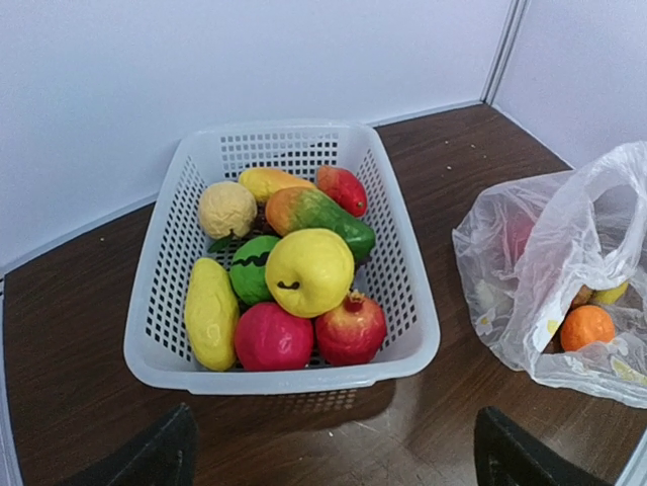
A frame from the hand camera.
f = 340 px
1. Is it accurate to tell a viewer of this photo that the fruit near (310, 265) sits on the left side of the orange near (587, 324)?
yes
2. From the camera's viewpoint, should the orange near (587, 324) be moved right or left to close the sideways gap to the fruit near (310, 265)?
left
